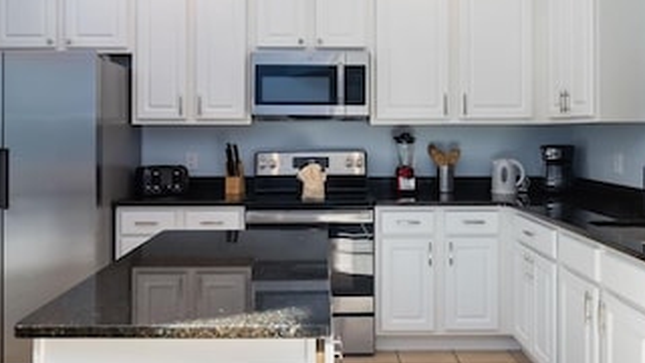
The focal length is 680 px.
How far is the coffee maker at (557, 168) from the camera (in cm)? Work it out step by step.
Opposite edges: (557, 144), (557, 192)
Actual size ≈ 30.8 cm
Size in pixels = 192 - 144 = 48 px
Depth = focal length * actual size / size in pixels = 680 * 30.8 / 48 = 436.3 cm
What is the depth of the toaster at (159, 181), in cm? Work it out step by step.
Opposite edges: (136, 181), (189, 180)
Actual size ≈ 33.4 cm
Size in pixels = sqrt((189 - 136)^2 + (181 - 180)^2) = 53 px
Depth = focal length * actual size / size in pixels = 680 * 33.4 / 53 = 428.5 cm
